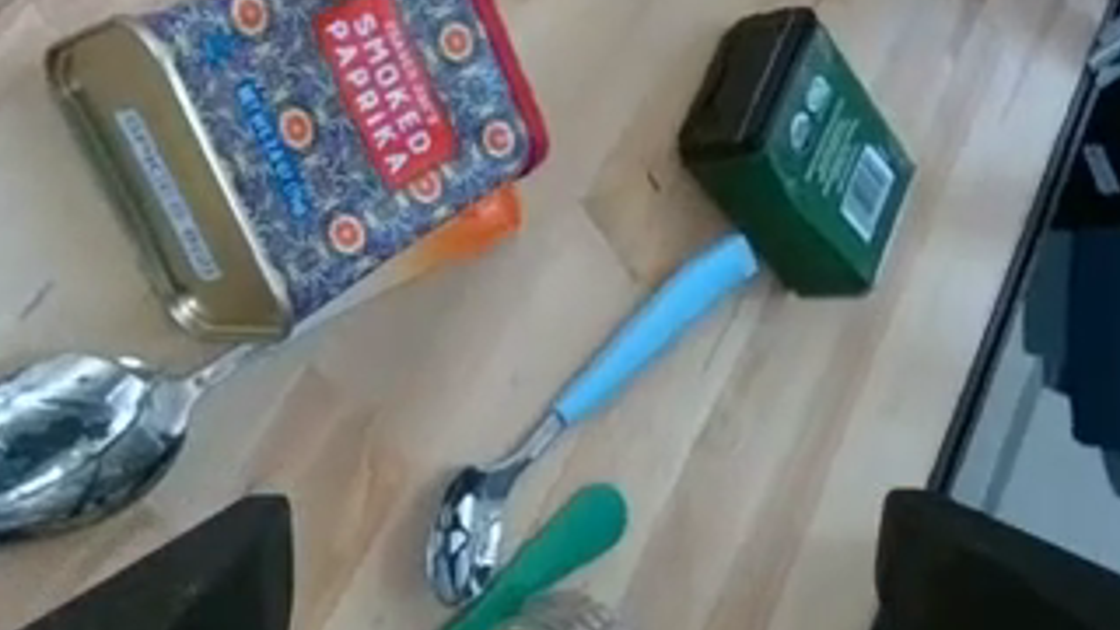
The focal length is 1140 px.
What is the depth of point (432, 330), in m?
0.293
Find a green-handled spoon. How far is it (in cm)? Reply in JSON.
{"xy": [575, 537], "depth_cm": 32.8}
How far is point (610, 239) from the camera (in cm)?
33.8
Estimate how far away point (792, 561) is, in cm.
40.8
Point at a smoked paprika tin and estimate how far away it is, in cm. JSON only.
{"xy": [306, 113], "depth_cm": 21.5}
